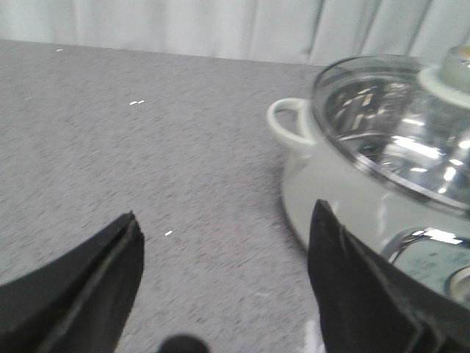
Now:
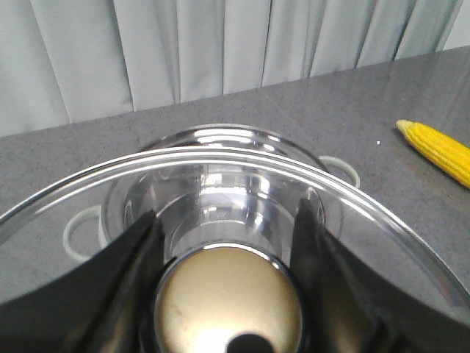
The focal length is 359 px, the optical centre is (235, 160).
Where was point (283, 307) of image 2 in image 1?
out of view
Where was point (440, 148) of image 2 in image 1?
out of view
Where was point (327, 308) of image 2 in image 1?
on the gripper
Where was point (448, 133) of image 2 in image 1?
out of view
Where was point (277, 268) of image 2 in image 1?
moved
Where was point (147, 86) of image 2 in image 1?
[331, 41]
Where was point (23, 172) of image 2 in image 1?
[205, 85]
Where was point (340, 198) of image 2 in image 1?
out of view
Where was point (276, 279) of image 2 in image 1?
out of view
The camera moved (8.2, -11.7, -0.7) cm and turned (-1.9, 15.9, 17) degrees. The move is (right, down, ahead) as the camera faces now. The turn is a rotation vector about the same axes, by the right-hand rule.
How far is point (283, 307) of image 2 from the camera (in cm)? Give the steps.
In image 1: out of view, so can't triangulate
Estimated depth ≈ 9.5 cm
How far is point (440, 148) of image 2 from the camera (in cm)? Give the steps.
In image 1: out of view, so can't triangulate
Estimated depth ≈ 58.9 cm
